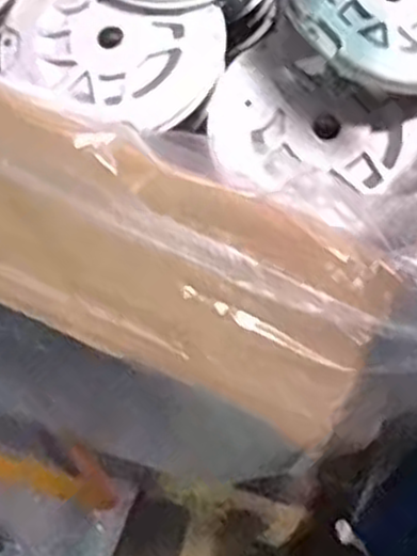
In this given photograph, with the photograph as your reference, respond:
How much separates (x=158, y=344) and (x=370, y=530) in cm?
22.6

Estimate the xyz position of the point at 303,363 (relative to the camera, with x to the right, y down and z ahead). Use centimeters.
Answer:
(5.1, 4.5, 45.8)

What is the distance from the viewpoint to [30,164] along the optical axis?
0.446m

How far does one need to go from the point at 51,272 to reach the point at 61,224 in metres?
0.031

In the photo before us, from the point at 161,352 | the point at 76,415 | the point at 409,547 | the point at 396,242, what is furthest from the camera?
the point at 76,415

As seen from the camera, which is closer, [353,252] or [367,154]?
[353,252]

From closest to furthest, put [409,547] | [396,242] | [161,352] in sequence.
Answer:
[396,242]
[161,352]
[409,547]

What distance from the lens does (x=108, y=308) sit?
1.571ft

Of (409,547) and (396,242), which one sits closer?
(396,242)

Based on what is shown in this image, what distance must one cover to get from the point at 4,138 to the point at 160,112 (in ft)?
0.337

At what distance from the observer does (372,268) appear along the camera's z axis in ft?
1.349

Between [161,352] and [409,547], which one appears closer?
[161,352]

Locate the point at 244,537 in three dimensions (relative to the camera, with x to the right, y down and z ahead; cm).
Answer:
(4.9, 33.3, 115.0)

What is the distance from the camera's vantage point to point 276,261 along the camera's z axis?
0.430 m

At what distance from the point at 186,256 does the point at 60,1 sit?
202mm

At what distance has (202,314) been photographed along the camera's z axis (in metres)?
0.461

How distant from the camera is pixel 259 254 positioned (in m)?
0.431

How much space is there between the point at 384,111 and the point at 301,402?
18.1 cm

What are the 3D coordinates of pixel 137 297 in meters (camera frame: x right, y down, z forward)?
(-0.038, 0.010, 0.468)

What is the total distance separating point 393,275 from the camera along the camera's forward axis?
40.9cm

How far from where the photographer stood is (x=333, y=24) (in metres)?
0.478

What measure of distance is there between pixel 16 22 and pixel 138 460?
722mm

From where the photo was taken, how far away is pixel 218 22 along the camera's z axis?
51.4 cm
